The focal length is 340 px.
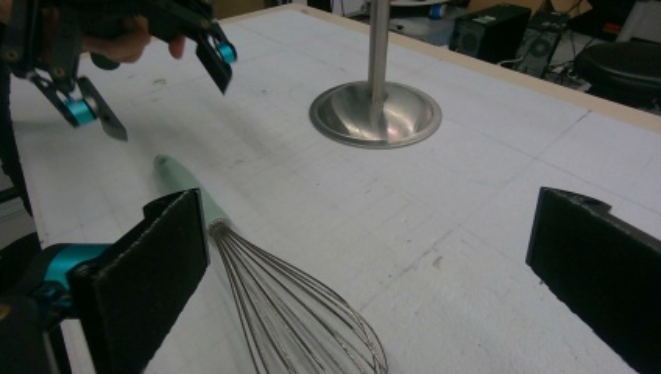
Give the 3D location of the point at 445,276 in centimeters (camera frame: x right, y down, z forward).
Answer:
(7.6, 6.0, 22.4)

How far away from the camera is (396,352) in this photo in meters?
0.189

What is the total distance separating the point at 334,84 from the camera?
441 mm

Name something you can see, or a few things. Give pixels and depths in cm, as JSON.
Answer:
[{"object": "stand", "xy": [374, 114], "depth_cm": 36.8}]

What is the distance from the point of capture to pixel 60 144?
36.0 cm

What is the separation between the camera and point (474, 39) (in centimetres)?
154.0

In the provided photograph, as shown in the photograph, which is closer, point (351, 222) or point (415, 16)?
point (351, 222)

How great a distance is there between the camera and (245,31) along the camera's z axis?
612 mm

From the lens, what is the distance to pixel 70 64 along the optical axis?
0.697 ft

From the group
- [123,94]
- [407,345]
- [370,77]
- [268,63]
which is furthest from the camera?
[268,63]

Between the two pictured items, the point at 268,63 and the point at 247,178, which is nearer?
the point at 247,178

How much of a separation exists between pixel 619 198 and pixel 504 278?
0.454ft

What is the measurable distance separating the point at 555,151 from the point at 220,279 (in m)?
0.318

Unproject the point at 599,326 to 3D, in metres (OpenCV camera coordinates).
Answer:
(0.058, 0.030, 0.073)

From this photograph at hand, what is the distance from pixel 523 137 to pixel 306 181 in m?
0.223

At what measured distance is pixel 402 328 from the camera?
0.655ft

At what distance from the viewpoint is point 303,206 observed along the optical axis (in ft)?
0.912

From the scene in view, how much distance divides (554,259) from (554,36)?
1784 mm
